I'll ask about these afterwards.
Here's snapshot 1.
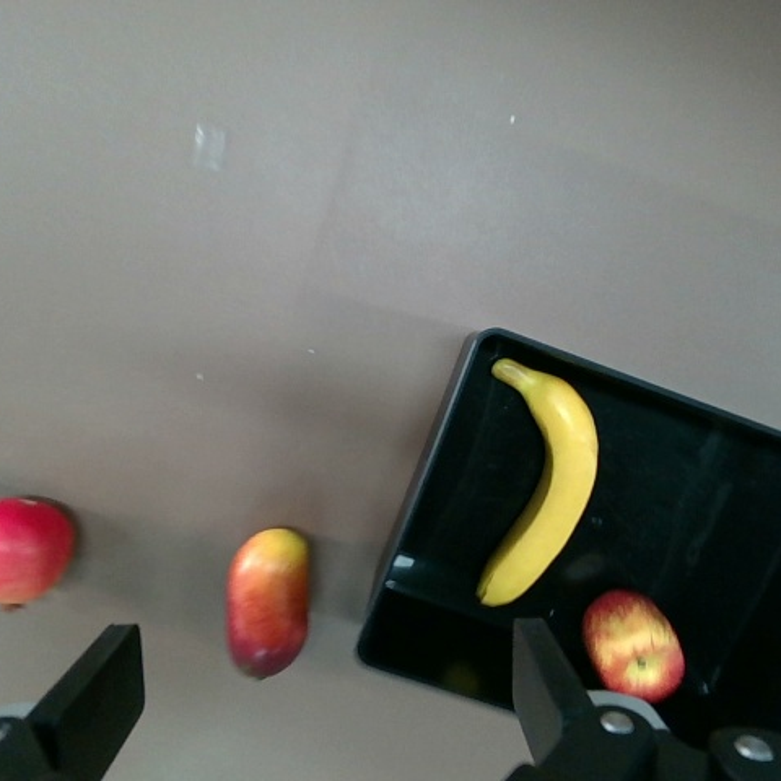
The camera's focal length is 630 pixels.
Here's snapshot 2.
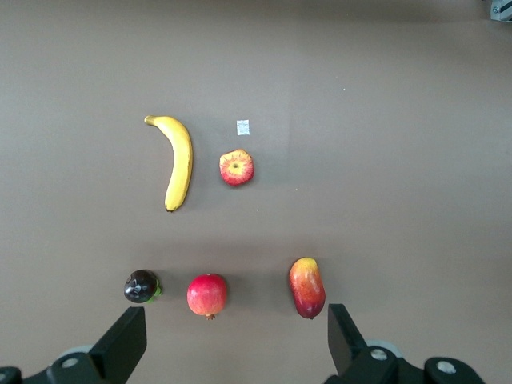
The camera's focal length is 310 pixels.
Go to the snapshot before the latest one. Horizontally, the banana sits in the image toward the right.
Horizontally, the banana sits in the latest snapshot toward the left.
